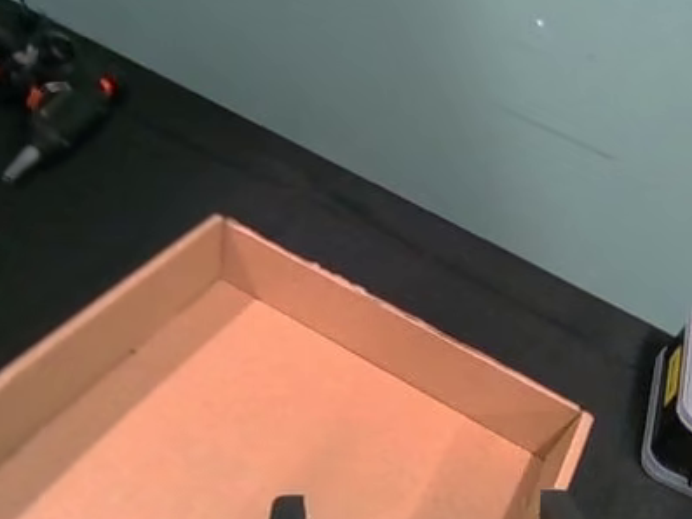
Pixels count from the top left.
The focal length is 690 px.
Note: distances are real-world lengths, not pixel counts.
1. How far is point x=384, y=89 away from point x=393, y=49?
roughly 0.046 m
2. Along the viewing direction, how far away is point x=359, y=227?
roughly 0.420 m
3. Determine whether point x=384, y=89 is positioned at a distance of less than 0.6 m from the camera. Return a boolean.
false
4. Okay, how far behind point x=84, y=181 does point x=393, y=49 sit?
roughly 0.310 m
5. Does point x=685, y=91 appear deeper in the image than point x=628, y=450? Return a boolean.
true
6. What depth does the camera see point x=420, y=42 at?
roughly 0.694 m
